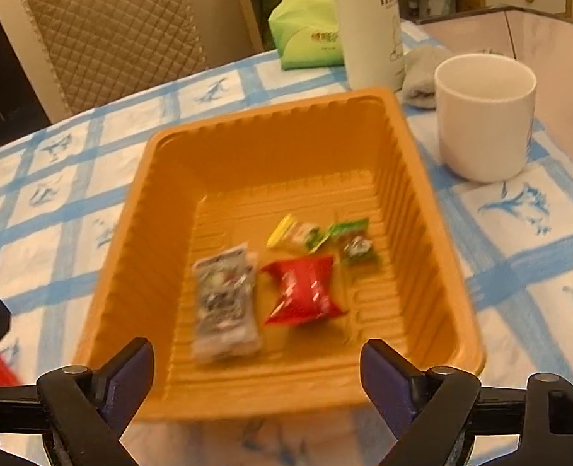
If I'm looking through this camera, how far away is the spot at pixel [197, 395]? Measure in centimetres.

28.3

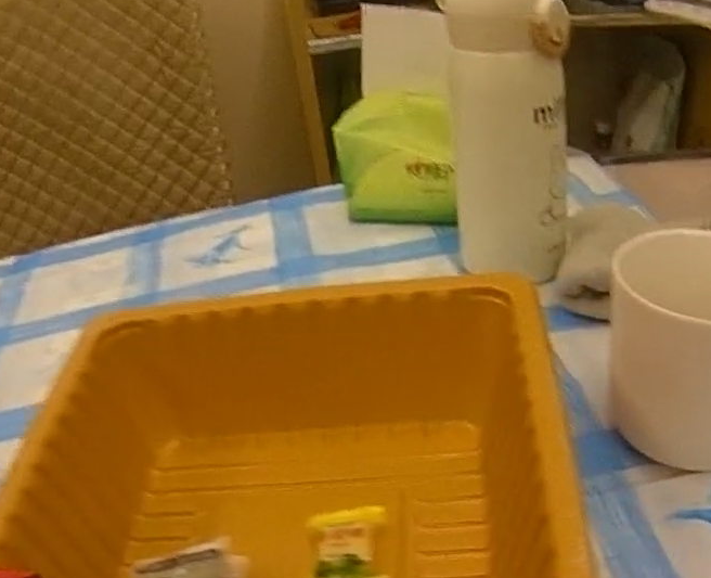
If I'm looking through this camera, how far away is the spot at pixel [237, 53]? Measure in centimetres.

136.9

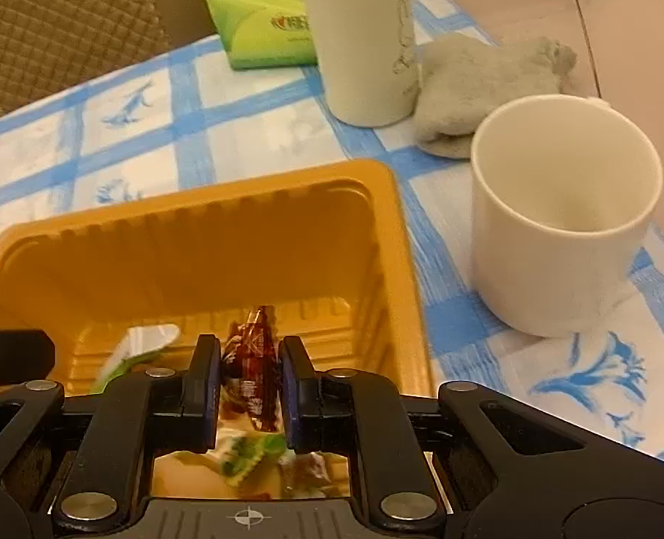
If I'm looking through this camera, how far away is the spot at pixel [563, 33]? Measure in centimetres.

40.8

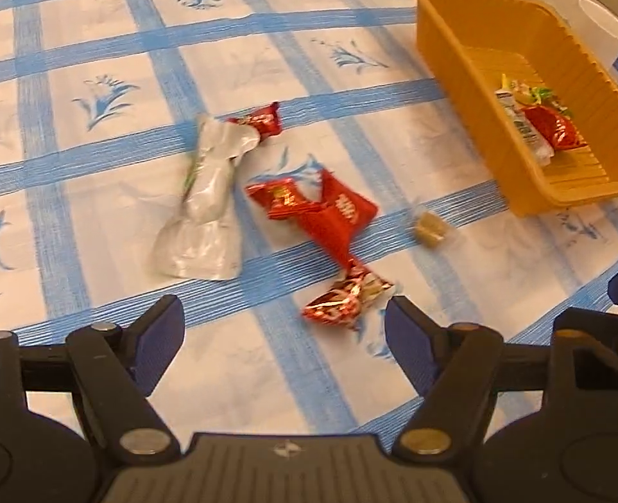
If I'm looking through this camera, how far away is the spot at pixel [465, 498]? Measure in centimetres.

5.3

